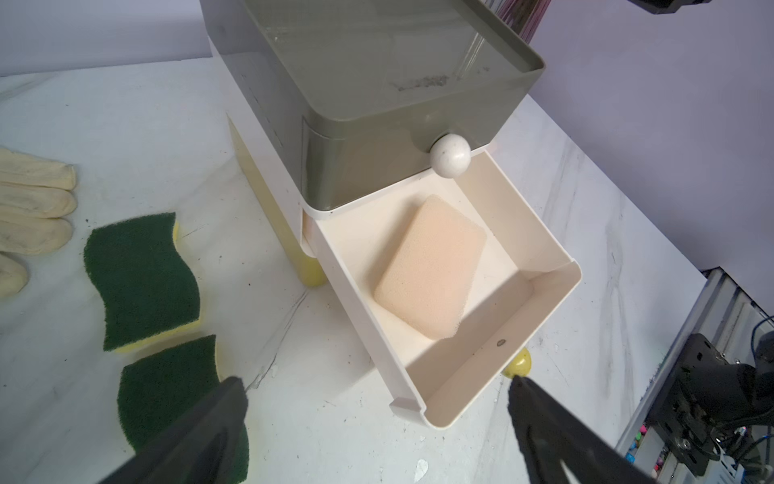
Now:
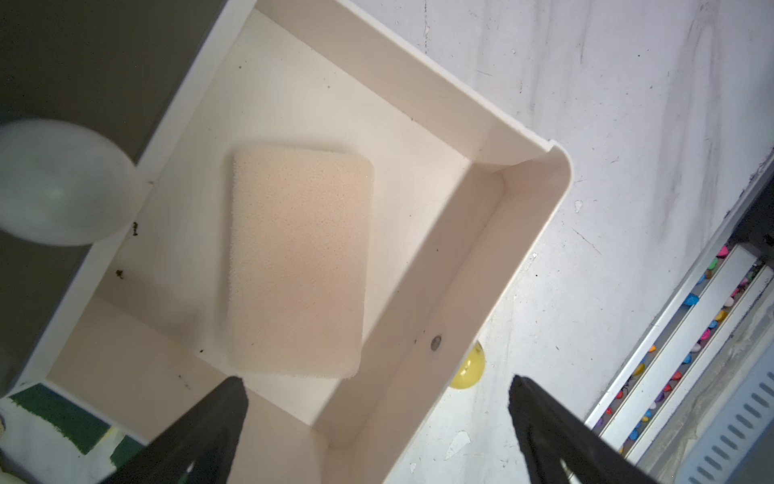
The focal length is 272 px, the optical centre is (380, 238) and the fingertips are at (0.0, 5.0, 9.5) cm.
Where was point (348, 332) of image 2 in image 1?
[454, 310]
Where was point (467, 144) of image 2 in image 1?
[520, 256]
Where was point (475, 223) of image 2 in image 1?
[516, 300]
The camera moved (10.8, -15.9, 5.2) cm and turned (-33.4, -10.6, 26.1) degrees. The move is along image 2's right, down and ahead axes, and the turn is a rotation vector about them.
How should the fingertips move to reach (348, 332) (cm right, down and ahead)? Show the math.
Same point in image 1: (454, 310)
Lens distortion: small
Without the rotation = (454, 310) rotated by (33.4, 10.6, -26.1) degrees = (506, 91)
Disparity in y = 91 - 332 = -241 px
Pixels from centre = 91 - 238 = -147 px
Depth = (focal length * move down - pixels from centre * move ahead) / disparity = (272 * (-15.9) - (-147) * 5.2) / (-241) = (-4324.8 - (-764.4)) / (-241) = -3560.4 / (-241) = 14.8 cm
Right of the camera ~ -1.7 cm
Down from the camera ~ 4.8 cm
From the fingertips = (right, down, depth) - fingertips = (-1.7, 4.8, 14.8) - (0.0, 5.0, 9.5) = (-1.7, -0.2, 5.3) cm
Between the fingers? no
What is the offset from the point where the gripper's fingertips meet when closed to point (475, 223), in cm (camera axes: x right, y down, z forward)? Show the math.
Same point in image 1: (516, 300)
Lens distortion: small
Without the rotation = (516, 300) rotated by (33.4, 10.6, -26.1) degrees = (584, 37)
Disparity in y = 37 - 223 = -186 px
Pixels from centre = 37 - 238 = -201 px
Depth = (focal length * move down - pixels from centre * move ahead) / disparity = (272 * (-15.9) - (-201) * 5.2) / (-186) = (-4324.8 - (-1045.2)) / (-186) = -3279.6 / (-186) = 17.6 cm
Right of the camera = (x - centre x) * depth / focal length = (475 - 380) * 17.6 / 272 = 6.1 cm
Down from the camera = (y - centre y) * depth / focal length = (223 - 238) * 17.6 / 272 = -1.0 cm
From the fingertips = (right, down, depth) - fingertips = (6.1, -1.0, 17.6) - (0.0, 5.0, 9.5) = (6.1, -6.0, 8.1) cm
Between the fingers? no
